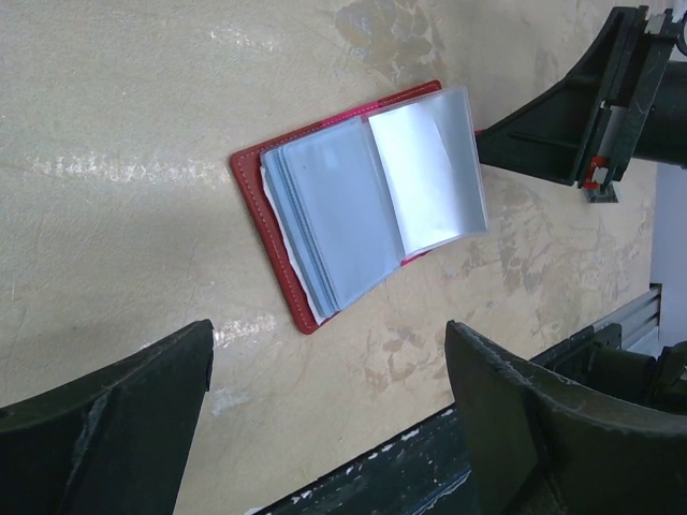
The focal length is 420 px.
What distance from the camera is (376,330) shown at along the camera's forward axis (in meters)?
0.27

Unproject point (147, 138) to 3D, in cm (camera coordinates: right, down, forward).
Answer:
(-8.5, -5.1, 17.5)

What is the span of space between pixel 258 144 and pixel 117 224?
0.07 metres

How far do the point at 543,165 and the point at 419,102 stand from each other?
9.6 cm

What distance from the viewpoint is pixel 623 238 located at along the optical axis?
22.03 inches

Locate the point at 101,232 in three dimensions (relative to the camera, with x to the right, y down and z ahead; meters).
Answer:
(-0.100, -0.012, 0.167)

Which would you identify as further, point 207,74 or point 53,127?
point 207,74

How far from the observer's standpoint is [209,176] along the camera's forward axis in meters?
0.19

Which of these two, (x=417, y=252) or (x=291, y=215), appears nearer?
(x=291, y=215)

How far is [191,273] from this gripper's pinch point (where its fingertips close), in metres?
0.08

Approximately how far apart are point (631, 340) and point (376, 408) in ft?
1.69

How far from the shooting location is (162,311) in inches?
7.29

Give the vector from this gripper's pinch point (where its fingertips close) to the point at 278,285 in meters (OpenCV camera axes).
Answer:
(-0.030, -0.011, 0.074)

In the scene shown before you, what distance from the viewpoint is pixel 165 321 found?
0.19 meters

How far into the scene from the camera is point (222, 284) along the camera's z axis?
0.20 m

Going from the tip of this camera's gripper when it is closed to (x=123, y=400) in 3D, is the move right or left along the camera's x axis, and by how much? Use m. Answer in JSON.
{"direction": "left", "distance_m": 0.040}

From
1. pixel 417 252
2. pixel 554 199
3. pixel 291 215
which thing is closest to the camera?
pixel 291 215

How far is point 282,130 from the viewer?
0.22 meters

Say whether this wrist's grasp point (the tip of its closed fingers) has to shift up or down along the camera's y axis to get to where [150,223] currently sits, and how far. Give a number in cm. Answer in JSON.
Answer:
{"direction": "up", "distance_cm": 4.0}

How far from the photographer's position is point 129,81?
0.554 ft

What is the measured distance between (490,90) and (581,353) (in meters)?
0.32

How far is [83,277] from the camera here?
0.539 ft

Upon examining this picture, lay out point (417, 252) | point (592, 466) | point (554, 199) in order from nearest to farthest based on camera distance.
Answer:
point (592, 466) < point (417, 252) < point (554, 199)

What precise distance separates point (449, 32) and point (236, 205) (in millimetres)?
205

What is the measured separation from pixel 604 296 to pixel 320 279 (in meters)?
0.47

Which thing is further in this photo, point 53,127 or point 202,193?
point 202,193

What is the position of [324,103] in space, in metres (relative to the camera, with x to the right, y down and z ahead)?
(-0.014, -0.087, 0.231)
